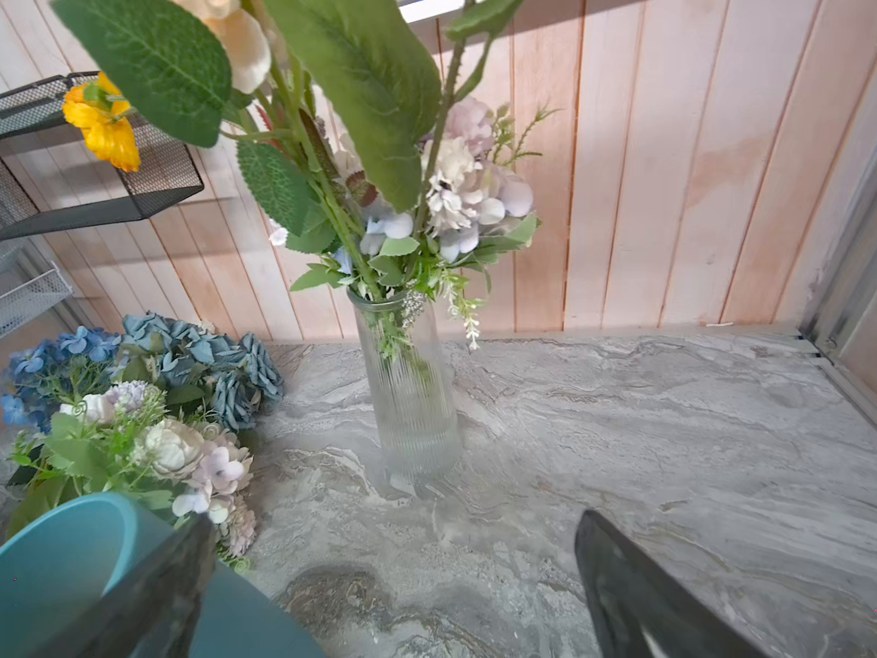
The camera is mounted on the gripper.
**Gripper needs to go left or right to reach the empty blue vase located at <34, 569>?**
left

**fingertips to the empty blue vase located at <34, 569>, forward component along the gripper's axis only?**
around 34mm

